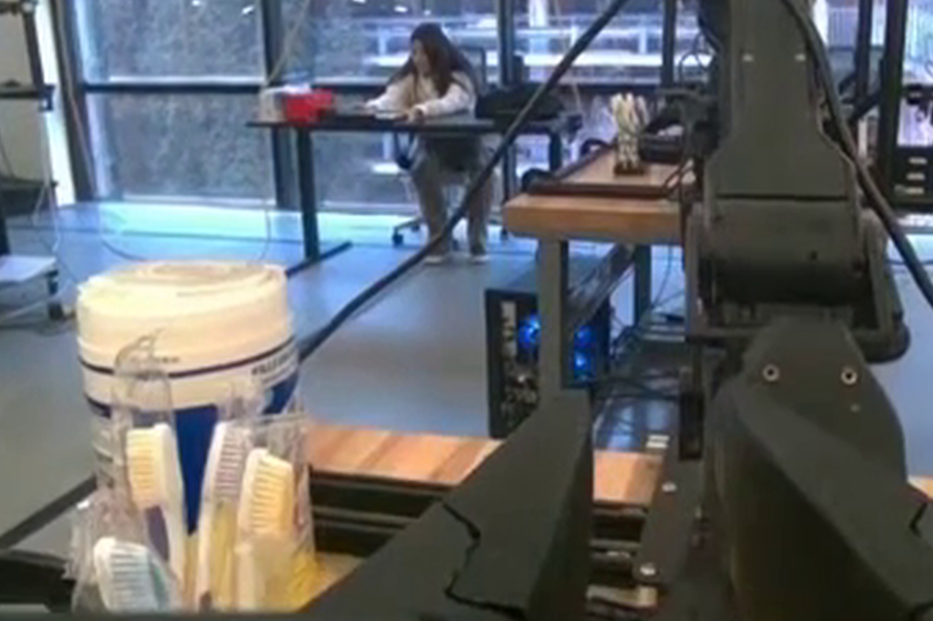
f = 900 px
> In the image from the wrist camera, what shift lines the gripper up on the toothbrush at (153,467)? Measure in m. Round it. Return JSON. Count right and up as positive.
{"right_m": -0.17, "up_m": -0.13}
> How far does the hand need to go straight ahead to be even with the toothbrush at (153,467)? Measure in m. Round it. Return JSON.
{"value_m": 0.18}
